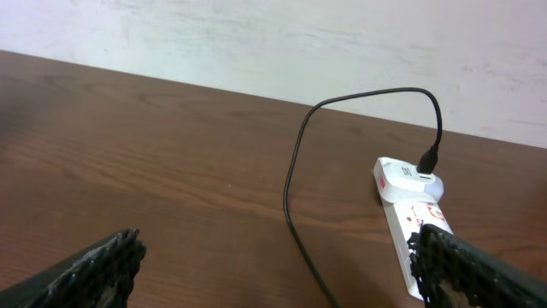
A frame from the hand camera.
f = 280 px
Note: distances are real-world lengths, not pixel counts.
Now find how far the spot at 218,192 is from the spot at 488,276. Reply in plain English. Straight-line distance, the spot at 488,276 to the spot at 218,192: 30.3 cm.
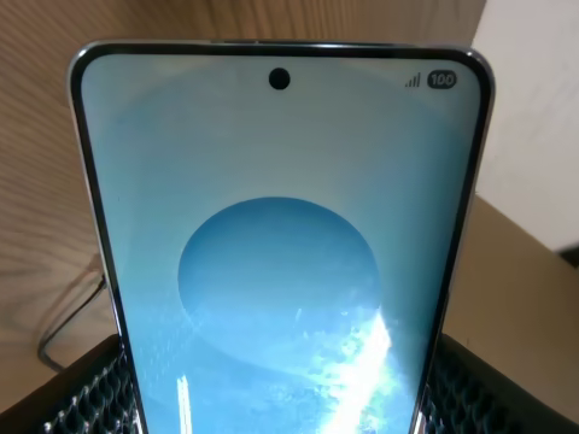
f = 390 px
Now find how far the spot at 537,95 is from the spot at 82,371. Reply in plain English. Straight-line distance, the spot at 82,371 to the spot at 537,95: 71.1 cm.
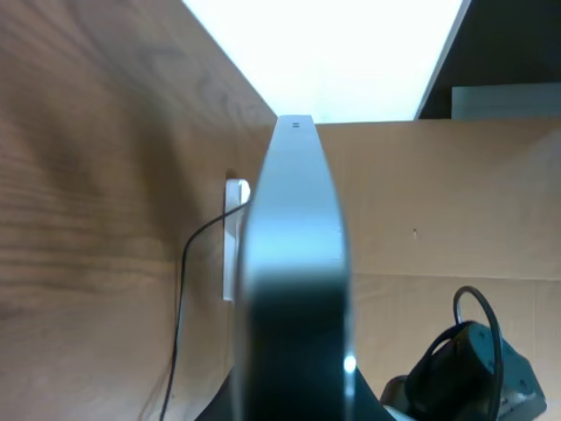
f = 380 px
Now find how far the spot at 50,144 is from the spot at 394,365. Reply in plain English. Straight-line distance, the spot at 394,365 to the spot at 50,144: 96.2 cm.
